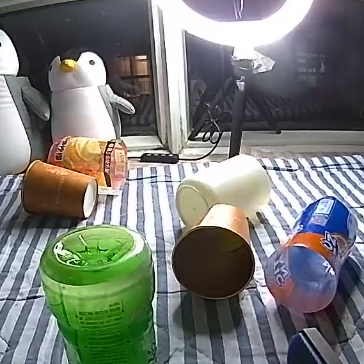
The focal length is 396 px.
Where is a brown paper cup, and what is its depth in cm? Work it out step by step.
Location: (215, 255)
Endpoints: (171, 259), (251, 247)
Apparent span = √((251 − 171)² + (259 − 247)²) = 81 px
True span ≈ 7.1 cm
Distance from the camera = focal length × true span ÷ apparent span = 396 × 7.1 ÷ 81 = 34.7 cm
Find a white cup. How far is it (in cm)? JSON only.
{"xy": [225, 188], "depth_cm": 41.7}
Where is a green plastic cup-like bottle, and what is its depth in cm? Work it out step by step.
Location: (102, 319)
Endpoints: (56, 322), (154, 317)
Apparent span = √((154 − 56)² + (322 − 317)²) = 98 px
True span ≈ 5.2 cm
Distance from the camera = focal length × true span ÷ apparent span = 396 × 5.2 ÷ 98 = 21.0 cm
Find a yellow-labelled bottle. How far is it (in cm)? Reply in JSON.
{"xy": [89, 157], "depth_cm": 52.4}
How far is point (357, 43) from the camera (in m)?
0.652
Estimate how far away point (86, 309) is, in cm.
18.9
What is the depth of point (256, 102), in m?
0.733
